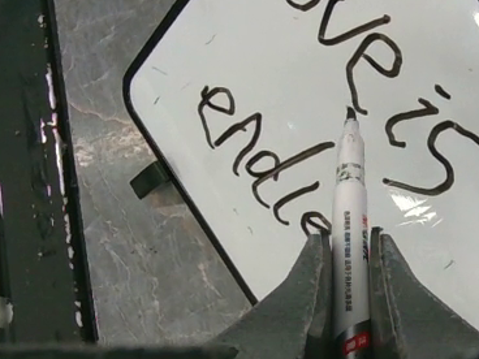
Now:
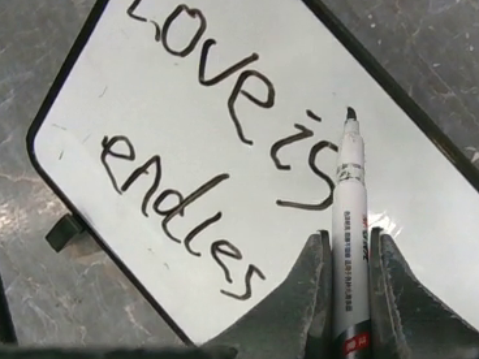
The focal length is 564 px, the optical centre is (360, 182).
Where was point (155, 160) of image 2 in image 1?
[256, 118]
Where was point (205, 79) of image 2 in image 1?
[324, 38]
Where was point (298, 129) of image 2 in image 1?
[422, 104]
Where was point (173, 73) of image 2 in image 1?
[291, 27]
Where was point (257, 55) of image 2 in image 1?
[388, 18]
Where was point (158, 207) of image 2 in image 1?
[251, 167]
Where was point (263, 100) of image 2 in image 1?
[387, 68]
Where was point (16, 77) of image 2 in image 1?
[118, 14]
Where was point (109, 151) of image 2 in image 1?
[208, 102]
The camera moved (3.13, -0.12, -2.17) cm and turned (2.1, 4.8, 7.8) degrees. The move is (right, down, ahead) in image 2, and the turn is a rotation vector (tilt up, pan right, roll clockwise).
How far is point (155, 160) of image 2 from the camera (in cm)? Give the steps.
Match in image 1: (256, 118)
Lens distortion: small
Corrected for the turn = (256, 118) rotated by (-2.1, -4.8, -7.8) degrees = (200, 156)
Parallax in x = 200 - 155 = 45 px
Pixels from centre = 200 - 360 = -160 px
Depth = (focal length * move right - pixels from centre * move ahead) / parallax = (564 * 3.13 - (-160) * (-2.17)) / 45 = (1765.32 - 347.2) / 45 = 1418.12 / 45 = 31.5 cm
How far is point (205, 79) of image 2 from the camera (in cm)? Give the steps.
Match in image 1: (324, 38)
Lens distortion: small
Corrected for the turn = (324, 38) rotated by (-2.1, -4.8, -7.8) degrees = (259, 68)
Parallax in x = 259 - 205 = 54 px
Pixels from centre = 259 - 360 = -101 px
Depth = (focal length * move right - pixels from centre * move ahead) / parallax = (564 * 3.13 - (-101) * (-2.17)) / 54 = (1765.32 - 219.17) / 54 = 1546.15 / 54 = 28.6 cm
